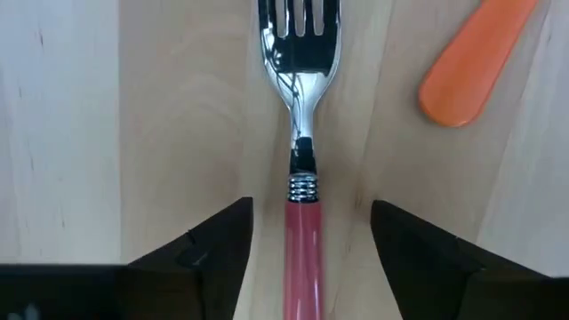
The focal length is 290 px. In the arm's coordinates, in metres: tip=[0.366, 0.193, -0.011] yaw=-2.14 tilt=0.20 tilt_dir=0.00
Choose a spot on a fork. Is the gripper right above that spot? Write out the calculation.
Fork: at (300, 116)
Going straight down, the gripper lands at: (313, 212)
Gap right in the picture ≈ -0.004 m
Gap up in the picture ≈ 0.036 m
Picture right, in the arm's axes = (cos(yaw), sin(yaw)) = (cos(-2.14), sin(-2.14)) = (-0.539, -0.842)
Picture up, in the arm's axes = (-sin(yaw), cos(yaw)) = (0.842, -0.539)
Move = gap right · picture right + gap up · picture up = -0.004 · (-0.539, -0.842) + 0.036 · (0.842, -0.539) = (0.032, -0.016) m
Target = tip + move = (0.366, 0.193) + (0.032, -0.016) = (0.398, 0.177) m
Distance to move = √(0.032² + (-0.016)²) = 0.036 m
Lined up (within 0.02 m)? 0.036 ≥ 0.02, so no
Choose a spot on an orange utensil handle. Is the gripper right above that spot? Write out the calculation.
Orange utensil handle: at (470, 61)
Going straight down, the gripper lands at: (313, 212)
Gap right in the picture ≈ 0.048 m
Gap up in the picture ≈ 0.053 m
Picture right, in the arm's axes = (cos(yaw), sin(yaw)) = (cos(-2.14), sin(-2.14)) = (-0.539, -0.842)
Picture up, in the arm's axes = (-sin(yaw), cos(yaw)) = (0.842, -0.539)
Move = gap right · picture right + gap up · picture up = 0.048 · (-0.539, -0.842) + 0.053 · (0.842, -0.539) = (0.019, -0.069) m
Target = tip + move = (0.366, 0.193) + (0.019, -0.069) = (0.385, 0.124) m
Distance to move = √(0.019² + (-0.069)²) = 0.072 m
Lined up (within 0.02 m)? 0.072 ≥ 0.02, so no
